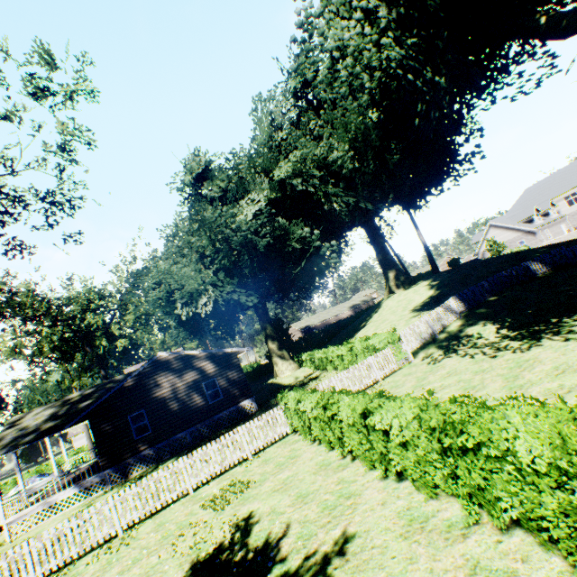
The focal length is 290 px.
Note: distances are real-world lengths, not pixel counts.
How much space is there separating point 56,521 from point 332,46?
26.6m

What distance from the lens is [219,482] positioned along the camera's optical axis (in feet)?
36.7

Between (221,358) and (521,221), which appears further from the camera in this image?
(521,221)

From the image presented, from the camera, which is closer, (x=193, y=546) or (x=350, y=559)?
(x=350, y=559)

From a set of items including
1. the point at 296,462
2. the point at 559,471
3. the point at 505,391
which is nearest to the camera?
the point at 559,471

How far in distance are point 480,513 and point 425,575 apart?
1.46 m

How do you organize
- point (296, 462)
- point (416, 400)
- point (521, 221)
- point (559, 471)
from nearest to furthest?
point (559, 471) → point (416, 400) → point (296, 462) → point (521, 221)

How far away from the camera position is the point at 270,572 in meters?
5.65

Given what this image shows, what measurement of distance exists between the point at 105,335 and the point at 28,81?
32.3 metres

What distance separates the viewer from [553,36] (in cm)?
1212

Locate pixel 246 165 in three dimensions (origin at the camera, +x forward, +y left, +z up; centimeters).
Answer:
(2731, 397, 1165)

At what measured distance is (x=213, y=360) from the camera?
2183cm

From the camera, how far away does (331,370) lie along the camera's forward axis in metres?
24.3

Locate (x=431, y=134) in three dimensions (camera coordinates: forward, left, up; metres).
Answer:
(11.27, -5.58, 6.01)

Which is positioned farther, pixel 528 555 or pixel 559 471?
pixel 528 555

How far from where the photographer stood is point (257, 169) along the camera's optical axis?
94.1 feet

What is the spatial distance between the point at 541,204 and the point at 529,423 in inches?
2497

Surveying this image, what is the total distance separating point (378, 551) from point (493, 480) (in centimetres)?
242

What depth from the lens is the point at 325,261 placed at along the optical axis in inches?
1034

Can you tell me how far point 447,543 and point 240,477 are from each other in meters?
8.15

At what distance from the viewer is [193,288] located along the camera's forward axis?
26953mm

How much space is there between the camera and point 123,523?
10.3 meters

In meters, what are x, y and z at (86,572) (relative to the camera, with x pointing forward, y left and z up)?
(8.73, 6.13, -8.61)
